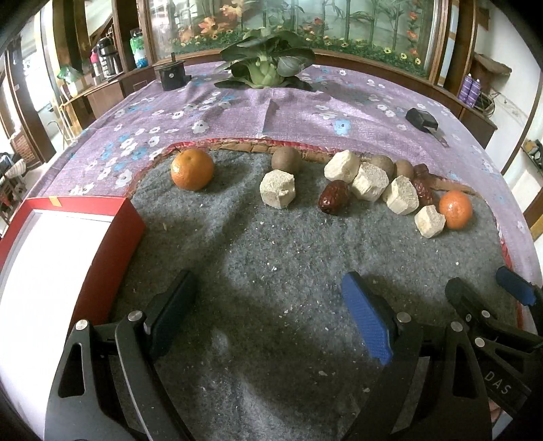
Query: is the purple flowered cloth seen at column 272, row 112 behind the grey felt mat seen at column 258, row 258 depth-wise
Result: yes
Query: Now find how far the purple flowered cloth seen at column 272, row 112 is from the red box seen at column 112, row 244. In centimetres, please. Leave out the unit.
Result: 23.6
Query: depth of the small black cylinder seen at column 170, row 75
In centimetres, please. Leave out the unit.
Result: 33.5
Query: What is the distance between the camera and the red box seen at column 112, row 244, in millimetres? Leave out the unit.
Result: 98
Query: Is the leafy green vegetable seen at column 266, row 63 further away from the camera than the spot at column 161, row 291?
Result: yes
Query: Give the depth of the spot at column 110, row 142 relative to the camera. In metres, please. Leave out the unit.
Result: 0.236
